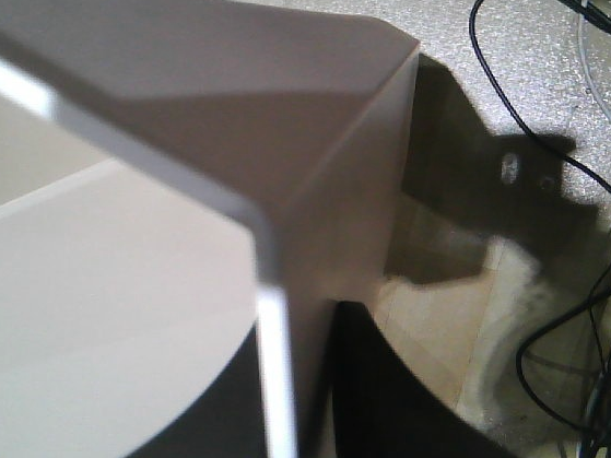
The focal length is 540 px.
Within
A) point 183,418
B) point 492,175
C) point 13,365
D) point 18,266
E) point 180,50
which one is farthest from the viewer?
point 492,175

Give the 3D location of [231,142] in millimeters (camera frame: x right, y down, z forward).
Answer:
(-13, -16, 97)

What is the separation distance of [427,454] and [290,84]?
113 millimetres

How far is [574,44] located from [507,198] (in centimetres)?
21.2

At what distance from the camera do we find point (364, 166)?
0.579ft

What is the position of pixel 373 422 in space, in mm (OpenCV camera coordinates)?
(9, 26, 74)

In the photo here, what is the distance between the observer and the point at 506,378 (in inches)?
30.97

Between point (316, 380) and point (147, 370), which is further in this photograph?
point (147, 370)

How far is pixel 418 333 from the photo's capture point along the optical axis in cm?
81.8

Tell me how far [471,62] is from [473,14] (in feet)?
0.199

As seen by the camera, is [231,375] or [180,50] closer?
[231,375]

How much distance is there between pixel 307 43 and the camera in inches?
9.01

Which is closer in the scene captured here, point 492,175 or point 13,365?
point 13,365

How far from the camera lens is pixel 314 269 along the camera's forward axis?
0.103m

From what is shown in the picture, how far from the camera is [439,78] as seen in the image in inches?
28.91

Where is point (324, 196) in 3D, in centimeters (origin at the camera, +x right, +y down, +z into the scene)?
(0.4, -0.7, 11.0)

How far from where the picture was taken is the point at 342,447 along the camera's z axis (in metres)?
0.102

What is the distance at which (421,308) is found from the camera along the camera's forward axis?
0.808 m

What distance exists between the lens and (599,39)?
0.674 metres

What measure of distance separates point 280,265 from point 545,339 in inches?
30.41

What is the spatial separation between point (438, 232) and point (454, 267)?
5.5 centimetres

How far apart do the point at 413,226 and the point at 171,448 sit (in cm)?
73.4

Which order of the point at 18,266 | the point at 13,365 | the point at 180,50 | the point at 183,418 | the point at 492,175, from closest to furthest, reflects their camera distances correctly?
the point at 183,418
the point at 180,50
the point at 13,365
the point at 18,266
the point at 492,175
